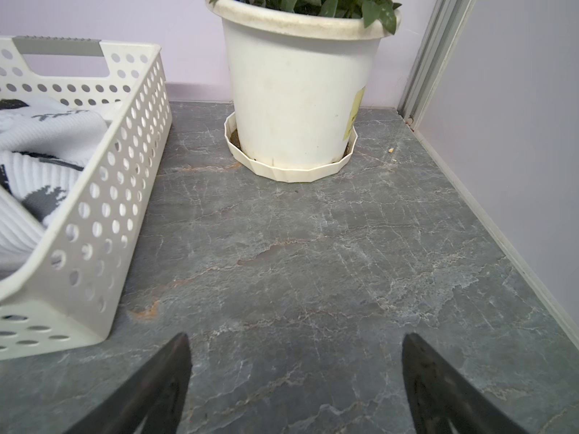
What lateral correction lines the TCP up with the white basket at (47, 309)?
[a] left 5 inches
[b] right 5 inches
[a]
